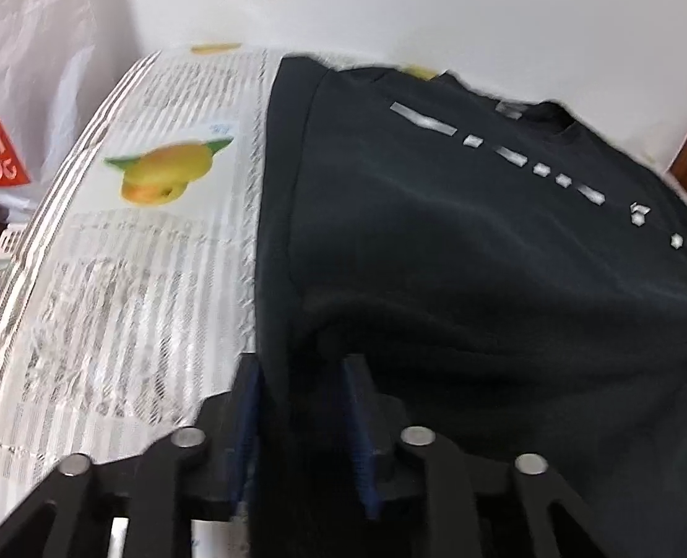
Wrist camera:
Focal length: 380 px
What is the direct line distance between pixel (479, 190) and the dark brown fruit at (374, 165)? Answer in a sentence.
I don't see the dark brown fruit anywhere in the frame.
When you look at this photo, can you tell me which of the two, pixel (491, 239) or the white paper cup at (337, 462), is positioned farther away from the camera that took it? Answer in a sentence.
I'd need a view that shows the white paper cup, and this one doesn't.
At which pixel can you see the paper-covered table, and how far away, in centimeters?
(109, 271), 16.1 cm
